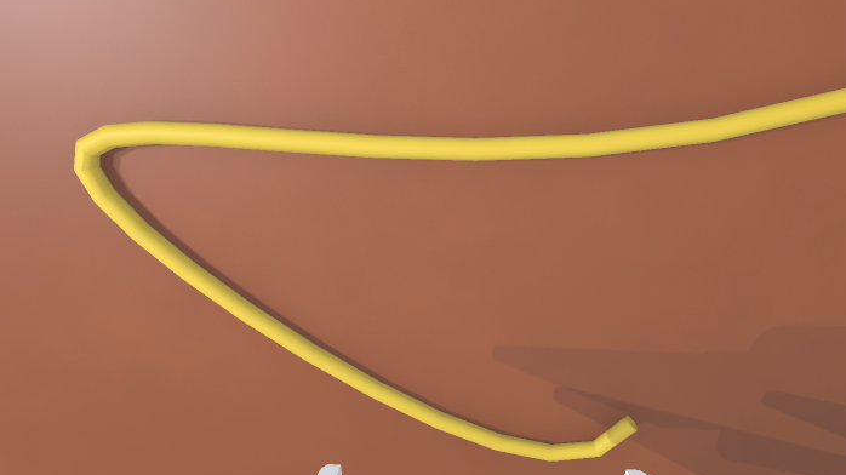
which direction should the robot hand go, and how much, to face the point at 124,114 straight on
For the TCP to aim directly at the point at 124,114, the required in-plane correction is 110mm left and 81mm up.
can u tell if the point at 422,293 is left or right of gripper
Compared with the jaws, the point at 422,293 is off to the left.
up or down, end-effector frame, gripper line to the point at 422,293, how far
The up/down offset of the point at 422,293 from the tool axis, in the end effector's frame, is 17mm up.
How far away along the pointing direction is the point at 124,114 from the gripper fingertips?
For the fingertips to be even with the point at 124,114, the arm must advance 67mm.
